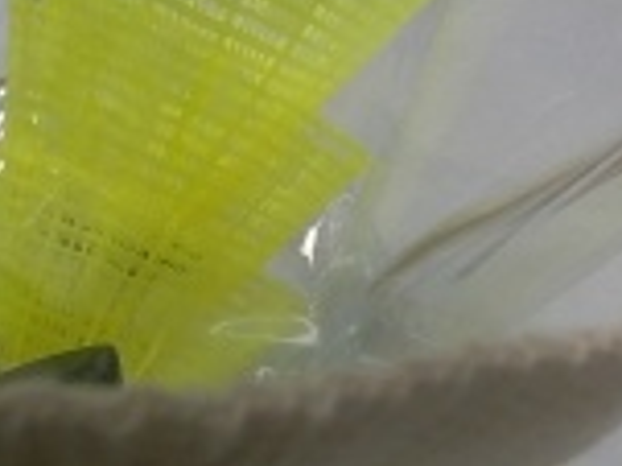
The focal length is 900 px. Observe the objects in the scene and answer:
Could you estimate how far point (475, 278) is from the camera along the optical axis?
23.2 centimetres

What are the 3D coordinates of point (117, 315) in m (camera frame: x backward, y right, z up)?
(-0.141, -0.029, -0.013)

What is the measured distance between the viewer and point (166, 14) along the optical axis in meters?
0.127

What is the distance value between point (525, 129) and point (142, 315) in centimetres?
17.4

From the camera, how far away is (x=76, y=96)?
131 mm

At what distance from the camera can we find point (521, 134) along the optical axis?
281 millimetres

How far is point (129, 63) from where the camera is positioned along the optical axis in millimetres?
129

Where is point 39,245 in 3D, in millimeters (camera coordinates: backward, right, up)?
(-135, -38, -2)

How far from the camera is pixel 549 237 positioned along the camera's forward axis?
0.795ft

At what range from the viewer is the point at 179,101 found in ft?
0.430

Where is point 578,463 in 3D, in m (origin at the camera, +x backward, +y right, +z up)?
(-0.183, 0.057, -0.049)

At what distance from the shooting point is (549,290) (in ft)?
0.744

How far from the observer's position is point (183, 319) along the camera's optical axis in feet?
0.482
